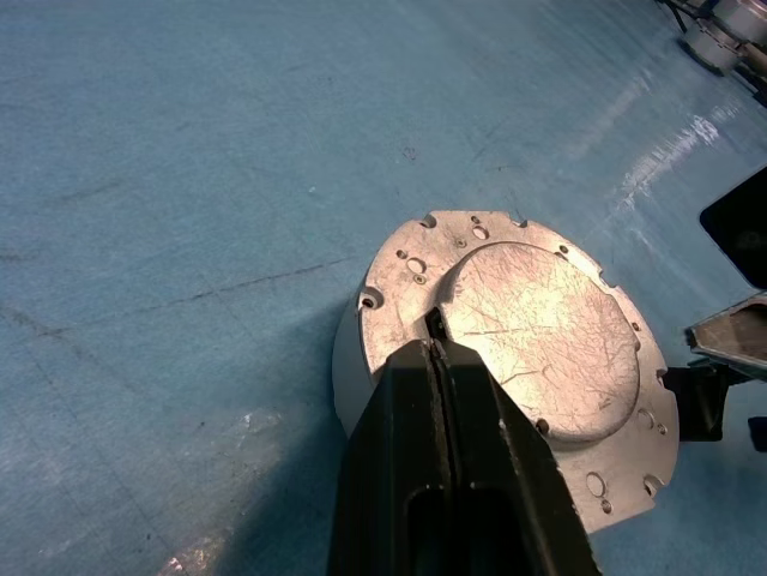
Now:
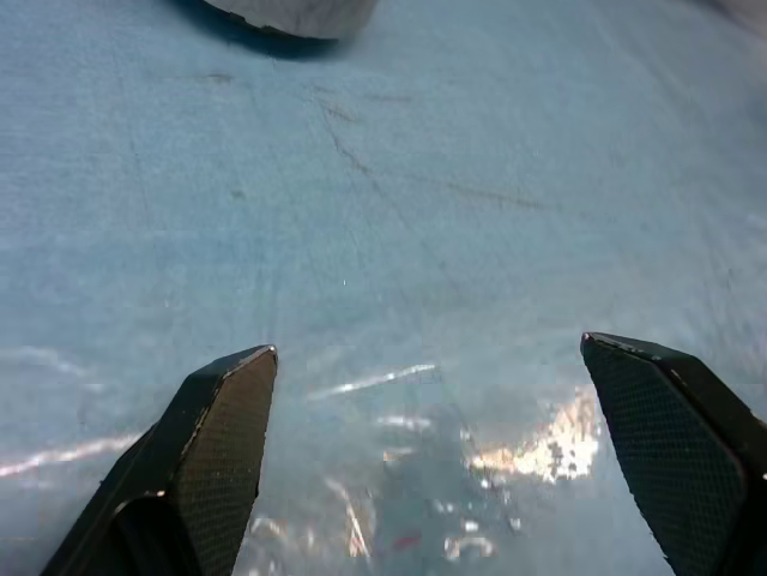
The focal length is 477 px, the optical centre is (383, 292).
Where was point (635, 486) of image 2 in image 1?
on the gripper
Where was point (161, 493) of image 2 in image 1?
on the gripper
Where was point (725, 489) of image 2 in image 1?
on the gripper
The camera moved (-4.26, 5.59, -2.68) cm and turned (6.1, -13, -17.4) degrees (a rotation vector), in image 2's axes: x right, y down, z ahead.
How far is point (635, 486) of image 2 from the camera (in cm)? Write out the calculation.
Same point in image 1: it moves with the camera, so can't triangulate
Depth: about 8.6 cm
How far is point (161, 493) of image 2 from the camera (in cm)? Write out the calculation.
Same point in image 1: it moves with the camera, so can't triangulate
Depth: about 5.9 cm
